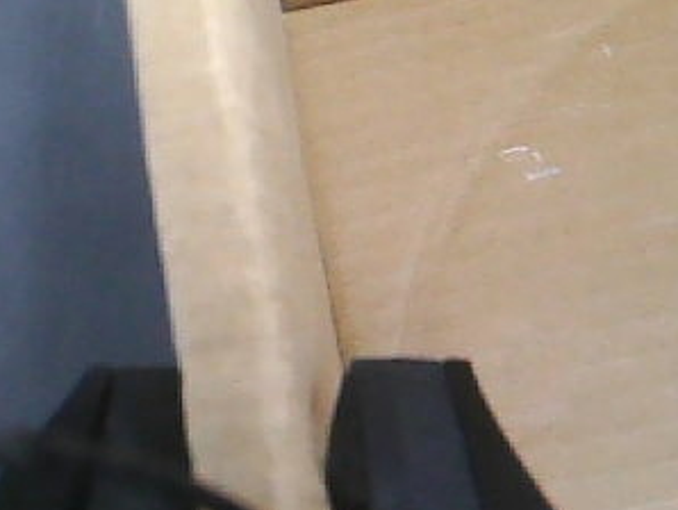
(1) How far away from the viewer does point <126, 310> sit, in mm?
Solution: About 458 millimeters from the camera.
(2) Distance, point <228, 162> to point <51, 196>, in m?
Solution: approx 0.40 meters
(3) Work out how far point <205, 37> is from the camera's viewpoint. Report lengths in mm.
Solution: Roughly 111 millimeters from the viewpoint.
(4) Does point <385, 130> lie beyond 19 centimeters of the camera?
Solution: Yes
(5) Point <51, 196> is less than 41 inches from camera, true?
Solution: Yes
